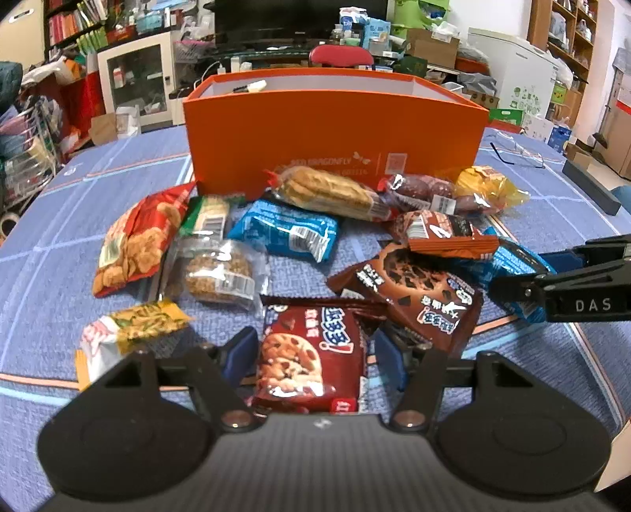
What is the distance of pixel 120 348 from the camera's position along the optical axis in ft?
0.372

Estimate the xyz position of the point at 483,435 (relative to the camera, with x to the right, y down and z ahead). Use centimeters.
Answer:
(3.5, 3.8, 5.0)

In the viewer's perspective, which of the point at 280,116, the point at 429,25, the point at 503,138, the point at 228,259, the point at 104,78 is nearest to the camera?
the point at 228,259

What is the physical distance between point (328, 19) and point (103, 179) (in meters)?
1.665

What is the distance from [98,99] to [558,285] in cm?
199.1

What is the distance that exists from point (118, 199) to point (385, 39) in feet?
5.422

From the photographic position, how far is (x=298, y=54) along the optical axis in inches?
50.28

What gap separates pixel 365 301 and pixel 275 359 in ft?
0.174

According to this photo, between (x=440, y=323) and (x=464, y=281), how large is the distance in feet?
0.186

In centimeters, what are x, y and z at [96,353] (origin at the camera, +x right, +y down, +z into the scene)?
(-11.0, 4.4, 10.4)

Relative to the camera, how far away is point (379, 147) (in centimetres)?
24.9

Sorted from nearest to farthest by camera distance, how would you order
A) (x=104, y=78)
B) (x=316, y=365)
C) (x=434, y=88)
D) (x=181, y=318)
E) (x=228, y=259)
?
(x=316, y=365) < (x=181, y=318) < (x=228, y=259) < (x=434, y=88) < (x=104, y=78)

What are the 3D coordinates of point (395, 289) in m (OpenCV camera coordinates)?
(0.041, 0.016, 0.171)

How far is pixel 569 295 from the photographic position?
10.9 cm

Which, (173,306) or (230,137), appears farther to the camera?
(230,137)

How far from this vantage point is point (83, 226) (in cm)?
23.6

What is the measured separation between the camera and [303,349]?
0.127 metres

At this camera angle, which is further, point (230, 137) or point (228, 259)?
point (230, 137)

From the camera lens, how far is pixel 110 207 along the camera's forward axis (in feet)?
0.859

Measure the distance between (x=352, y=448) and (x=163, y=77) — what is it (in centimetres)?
178.0

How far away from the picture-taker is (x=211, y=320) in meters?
0.172

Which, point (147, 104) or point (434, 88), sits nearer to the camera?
point (434, 88)

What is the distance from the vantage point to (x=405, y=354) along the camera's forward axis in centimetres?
10.3
